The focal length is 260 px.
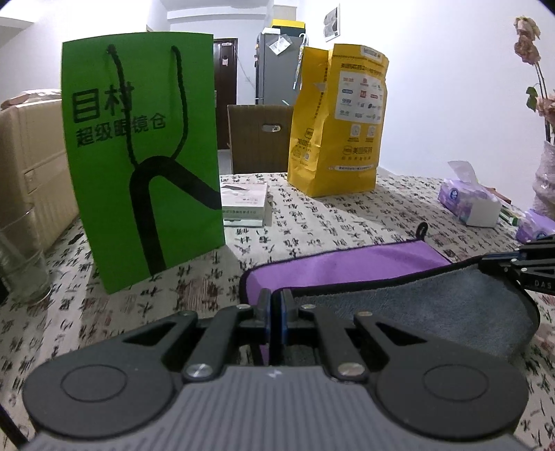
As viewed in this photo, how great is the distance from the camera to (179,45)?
204 millimetres

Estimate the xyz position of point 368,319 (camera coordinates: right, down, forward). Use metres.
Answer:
(0.034, 0.032, 0.086)

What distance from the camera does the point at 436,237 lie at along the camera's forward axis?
14.96 inches

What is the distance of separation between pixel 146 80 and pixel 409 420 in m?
0.288

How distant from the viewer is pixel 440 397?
41mm

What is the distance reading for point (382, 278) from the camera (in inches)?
11.01

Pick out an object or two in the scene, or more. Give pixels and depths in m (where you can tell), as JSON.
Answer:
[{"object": "glass", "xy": [21, 266]}, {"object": "towel", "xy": [346, 269], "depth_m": 0.296}, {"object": "green paper bag", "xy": [142, 155], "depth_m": 0.227}, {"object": "yellow paper bag", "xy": [338, 121], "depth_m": 0.433}, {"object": "flat white box", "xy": [244, 204], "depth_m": 0.408}, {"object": "tablecloth", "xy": [312, 225], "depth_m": 0.404}]

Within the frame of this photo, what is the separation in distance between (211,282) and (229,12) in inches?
188.27

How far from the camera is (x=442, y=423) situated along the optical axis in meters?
0.034

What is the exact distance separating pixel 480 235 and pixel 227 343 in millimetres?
524

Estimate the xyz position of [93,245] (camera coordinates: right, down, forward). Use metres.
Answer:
(-0.187, 0.014, 0.218)

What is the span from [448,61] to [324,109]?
2.899 feet

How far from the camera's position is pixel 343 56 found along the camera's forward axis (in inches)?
14.85

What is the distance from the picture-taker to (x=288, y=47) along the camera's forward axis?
244.6cm

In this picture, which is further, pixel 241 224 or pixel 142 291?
pixel 241 224

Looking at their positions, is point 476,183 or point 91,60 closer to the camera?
point 91,60

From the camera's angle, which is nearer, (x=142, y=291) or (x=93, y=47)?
(x=93, y=47)

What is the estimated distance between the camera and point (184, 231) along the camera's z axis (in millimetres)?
295
